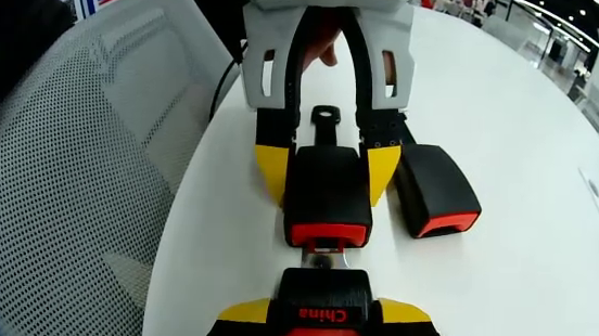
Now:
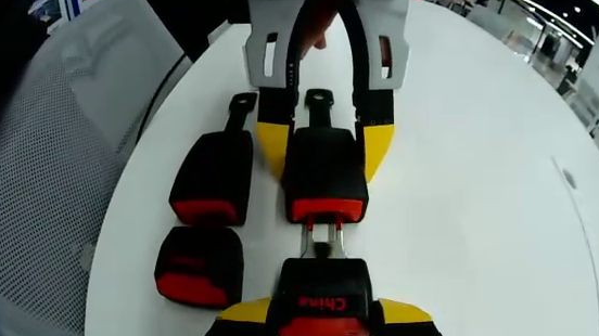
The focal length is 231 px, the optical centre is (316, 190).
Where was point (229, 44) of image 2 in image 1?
hidden
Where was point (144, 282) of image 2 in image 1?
hidden
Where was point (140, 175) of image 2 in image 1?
[207, 184]
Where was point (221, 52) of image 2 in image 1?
hidden
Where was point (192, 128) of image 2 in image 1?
hidden
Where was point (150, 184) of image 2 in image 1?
[224, 196]
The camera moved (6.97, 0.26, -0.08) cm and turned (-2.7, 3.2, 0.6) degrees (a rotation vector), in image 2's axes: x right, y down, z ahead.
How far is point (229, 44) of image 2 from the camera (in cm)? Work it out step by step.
In image 1: hidden, so can't triangulate
Depth by eye ~ 34.3 cm
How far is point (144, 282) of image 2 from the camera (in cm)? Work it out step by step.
In image 1: hidden, so can't triangulate
Depth by eye ~ 12.9 cm
